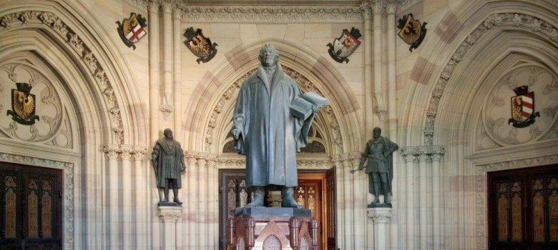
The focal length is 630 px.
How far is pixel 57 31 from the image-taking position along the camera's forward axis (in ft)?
34.5

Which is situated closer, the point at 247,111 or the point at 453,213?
the point at 247,111

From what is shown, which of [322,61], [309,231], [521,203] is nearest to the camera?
[309,231]

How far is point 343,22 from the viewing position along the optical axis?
1255 cm

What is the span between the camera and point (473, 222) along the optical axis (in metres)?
11.1

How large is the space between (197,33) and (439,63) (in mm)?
4659

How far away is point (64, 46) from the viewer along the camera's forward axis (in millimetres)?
10734

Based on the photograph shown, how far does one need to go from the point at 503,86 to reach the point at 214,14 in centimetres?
562

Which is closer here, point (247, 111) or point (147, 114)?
point (247, 111)

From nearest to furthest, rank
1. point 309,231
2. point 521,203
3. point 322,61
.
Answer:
point 309,231 → point 521,203 → point 322,61

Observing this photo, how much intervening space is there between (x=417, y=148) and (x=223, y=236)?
436 cm

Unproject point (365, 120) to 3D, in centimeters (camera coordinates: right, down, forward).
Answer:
(167, -9, 1209)

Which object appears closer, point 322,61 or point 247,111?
point 247,111

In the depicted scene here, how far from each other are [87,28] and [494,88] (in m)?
7.10

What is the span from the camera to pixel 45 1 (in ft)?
33.2

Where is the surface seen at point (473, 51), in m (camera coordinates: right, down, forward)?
(3.40, -1.29, 11.01)

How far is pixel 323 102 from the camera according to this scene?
5793 mm

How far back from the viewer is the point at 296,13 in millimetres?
12625

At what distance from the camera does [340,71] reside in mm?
12391

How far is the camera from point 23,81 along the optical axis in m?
10.5

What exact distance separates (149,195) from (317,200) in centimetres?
468

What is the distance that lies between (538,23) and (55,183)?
8323 mm

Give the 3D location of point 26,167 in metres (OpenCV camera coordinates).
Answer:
(-4.15, 0.70, 10.34)
